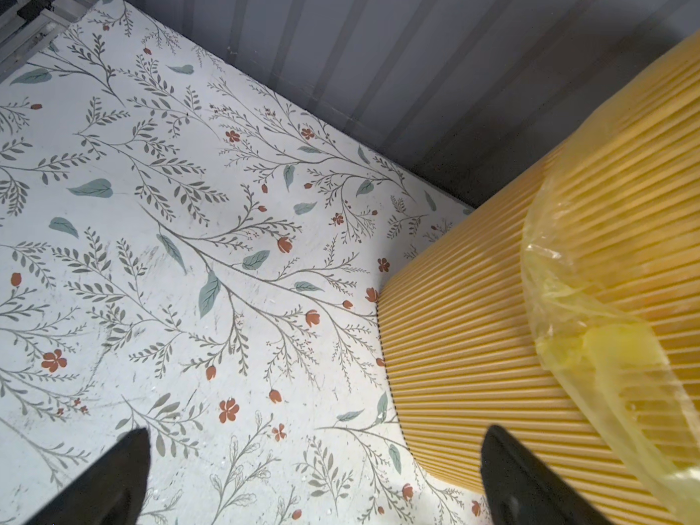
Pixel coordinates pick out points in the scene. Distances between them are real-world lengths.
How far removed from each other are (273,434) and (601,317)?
232 mm

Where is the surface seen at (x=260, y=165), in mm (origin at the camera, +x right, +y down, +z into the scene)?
(-99, -99, 355)

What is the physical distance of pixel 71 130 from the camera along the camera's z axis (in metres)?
0.272

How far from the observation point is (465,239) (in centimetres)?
25.6

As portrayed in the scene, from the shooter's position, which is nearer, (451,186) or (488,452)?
(488,452)

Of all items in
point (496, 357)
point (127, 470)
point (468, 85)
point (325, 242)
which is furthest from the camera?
point (468, 85)

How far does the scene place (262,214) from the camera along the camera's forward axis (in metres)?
0.335

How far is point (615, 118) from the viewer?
168mm

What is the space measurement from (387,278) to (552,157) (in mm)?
208

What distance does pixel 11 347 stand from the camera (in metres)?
0.207

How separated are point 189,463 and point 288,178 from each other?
0.868 feet

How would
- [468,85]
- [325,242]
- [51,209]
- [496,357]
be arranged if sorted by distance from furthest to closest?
[468,85]
[325,242]
[51,209]
[496,357]

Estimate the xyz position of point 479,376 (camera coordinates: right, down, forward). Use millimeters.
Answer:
(85, 71, 235)

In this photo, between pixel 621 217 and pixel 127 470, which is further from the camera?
pixel 621 217

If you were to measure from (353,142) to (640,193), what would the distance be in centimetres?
32.5

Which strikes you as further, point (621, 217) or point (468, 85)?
point (468, 85)

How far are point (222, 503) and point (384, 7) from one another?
0.430 m

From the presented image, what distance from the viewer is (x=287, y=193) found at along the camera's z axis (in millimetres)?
359

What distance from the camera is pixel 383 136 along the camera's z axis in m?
0.459

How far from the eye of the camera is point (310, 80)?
1.348 feet

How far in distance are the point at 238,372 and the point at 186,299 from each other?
0.072 m

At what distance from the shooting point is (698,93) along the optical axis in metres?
0.143

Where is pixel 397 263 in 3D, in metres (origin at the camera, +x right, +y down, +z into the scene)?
(0.053, 0.001, 0.397)
